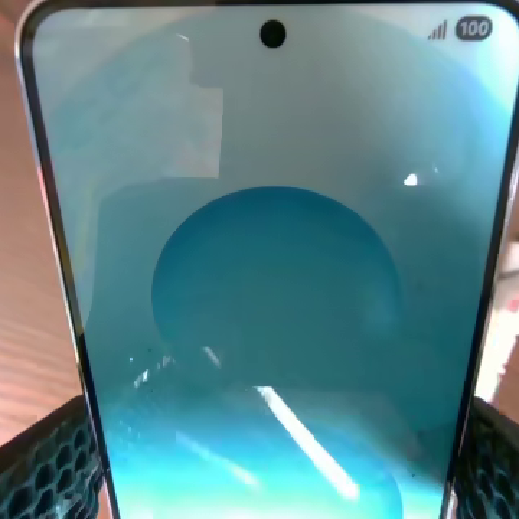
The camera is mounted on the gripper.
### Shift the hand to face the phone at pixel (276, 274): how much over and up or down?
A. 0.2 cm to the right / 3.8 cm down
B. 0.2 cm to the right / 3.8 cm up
B.

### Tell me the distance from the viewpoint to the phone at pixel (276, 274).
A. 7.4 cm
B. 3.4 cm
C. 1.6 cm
A.

